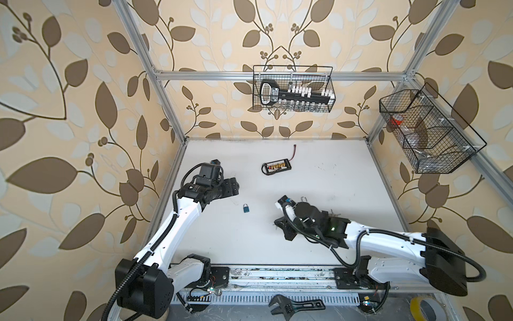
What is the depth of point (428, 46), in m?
0.814
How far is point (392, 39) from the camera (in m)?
0.829
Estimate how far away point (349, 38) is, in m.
0.828
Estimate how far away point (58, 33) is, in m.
0.534
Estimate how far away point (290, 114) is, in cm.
113.9
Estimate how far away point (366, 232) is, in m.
0.523
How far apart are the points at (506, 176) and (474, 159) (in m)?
0.083
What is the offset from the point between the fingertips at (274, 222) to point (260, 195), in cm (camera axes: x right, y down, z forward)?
-5.6, -11.2, -2.7
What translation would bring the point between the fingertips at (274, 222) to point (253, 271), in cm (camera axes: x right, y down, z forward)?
-8.3, 19.5, -0.1
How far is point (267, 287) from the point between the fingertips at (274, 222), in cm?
23.6
